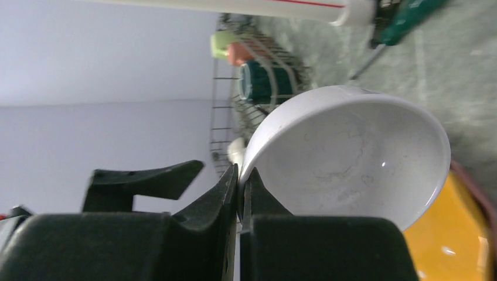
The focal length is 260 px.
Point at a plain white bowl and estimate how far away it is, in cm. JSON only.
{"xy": [347, 152], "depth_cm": 16.3}
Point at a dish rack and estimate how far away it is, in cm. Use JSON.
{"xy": [244, 114], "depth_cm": 82.1}
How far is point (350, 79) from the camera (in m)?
0.353
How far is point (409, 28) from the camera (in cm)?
25.7
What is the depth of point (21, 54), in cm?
66.2
